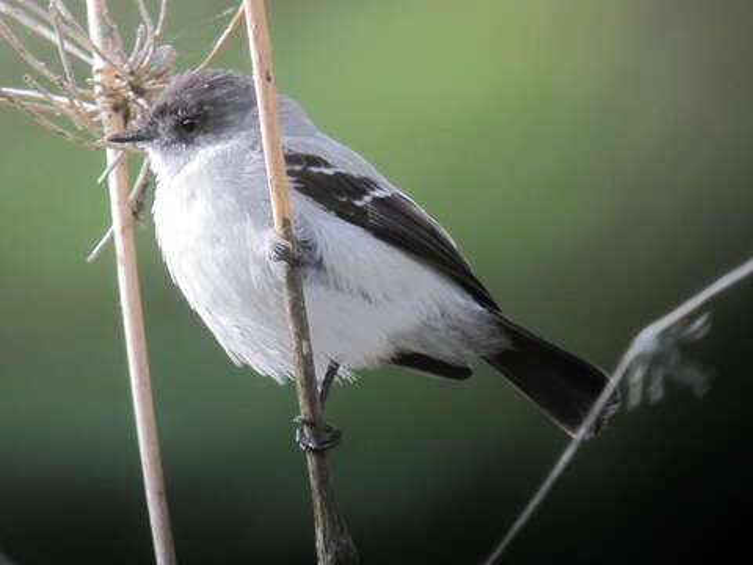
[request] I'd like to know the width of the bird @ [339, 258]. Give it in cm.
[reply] 4.8 centimeters.
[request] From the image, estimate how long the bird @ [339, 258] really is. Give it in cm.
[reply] 11.8 centimeters.
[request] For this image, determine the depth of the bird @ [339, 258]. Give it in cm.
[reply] 31.5 centimeters.
